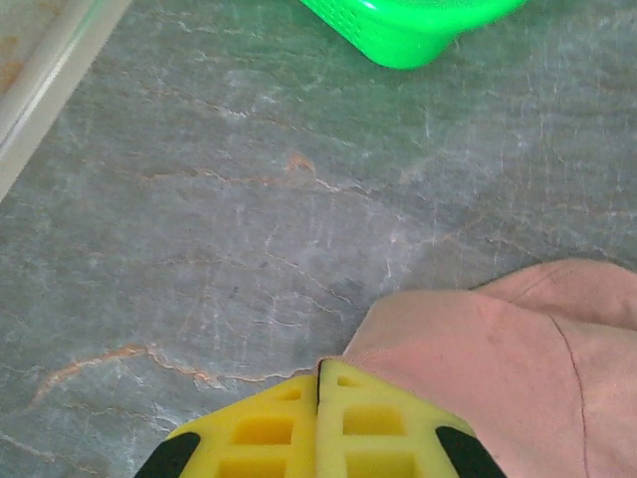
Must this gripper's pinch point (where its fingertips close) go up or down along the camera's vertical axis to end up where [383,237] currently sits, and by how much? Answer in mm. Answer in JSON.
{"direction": "up", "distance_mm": 36}

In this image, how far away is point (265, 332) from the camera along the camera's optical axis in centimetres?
24.4

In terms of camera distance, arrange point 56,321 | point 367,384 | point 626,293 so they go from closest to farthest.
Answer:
point 367,384, point 626,293, point 56,321

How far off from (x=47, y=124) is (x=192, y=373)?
204 millimetres

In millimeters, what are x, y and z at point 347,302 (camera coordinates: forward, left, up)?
(244, -21, -39)

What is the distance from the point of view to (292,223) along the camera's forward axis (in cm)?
25.4

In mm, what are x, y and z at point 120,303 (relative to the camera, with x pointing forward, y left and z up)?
(252, 125, -41)

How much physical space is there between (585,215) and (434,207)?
94mm

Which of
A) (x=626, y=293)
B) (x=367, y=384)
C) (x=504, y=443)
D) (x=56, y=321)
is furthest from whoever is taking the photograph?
(x=56, y=321)

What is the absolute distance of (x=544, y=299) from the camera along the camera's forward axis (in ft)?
0.761

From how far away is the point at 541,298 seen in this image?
0.763 ft

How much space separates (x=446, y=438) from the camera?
0.198 feet

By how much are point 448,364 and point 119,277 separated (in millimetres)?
209

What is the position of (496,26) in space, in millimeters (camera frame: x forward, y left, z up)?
(267, -126, 147)

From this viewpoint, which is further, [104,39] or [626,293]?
[104,39]

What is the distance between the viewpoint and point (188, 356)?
244mm

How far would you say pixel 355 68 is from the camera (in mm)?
268

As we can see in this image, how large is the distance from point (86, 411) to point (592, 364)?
301 mm

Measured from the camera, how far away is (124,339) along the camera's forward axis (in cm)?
24.8

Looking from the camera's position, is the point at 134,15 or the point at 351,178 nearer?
the point at 351,178

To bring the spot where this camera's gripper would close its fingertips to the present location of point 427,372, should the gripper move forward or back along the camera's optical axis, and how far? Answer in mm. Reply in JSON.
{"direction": "forward", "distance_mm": 118}

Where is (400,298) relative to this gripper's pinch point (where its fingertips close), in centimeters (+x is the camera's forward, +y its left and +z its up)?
(14.3, -5.1, -0.1)

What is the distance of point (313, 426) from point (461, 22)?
173 millimetres

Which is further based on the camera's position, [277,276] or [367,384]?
[277,276]

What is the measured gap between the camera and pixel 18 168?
0.273m

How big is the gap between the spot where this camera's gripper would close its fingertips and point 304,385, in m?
0.013
